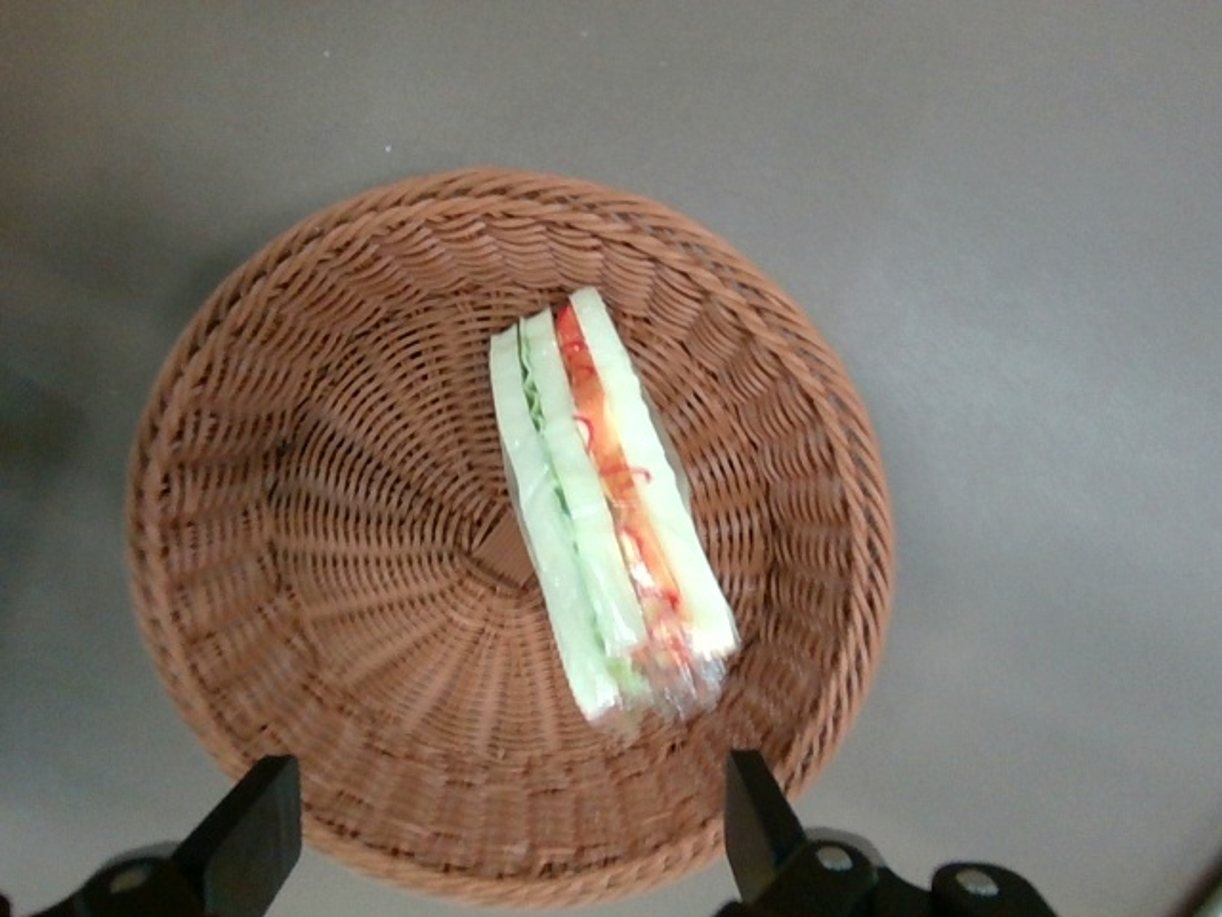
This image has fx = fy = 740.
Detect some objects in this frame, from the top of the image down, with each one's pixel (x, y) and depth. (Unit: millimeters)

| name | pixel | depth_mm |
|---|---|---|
| brown wicker basket | [329, 568] | 321 |
| wrapped sandwich | [640, 618] | 208 |

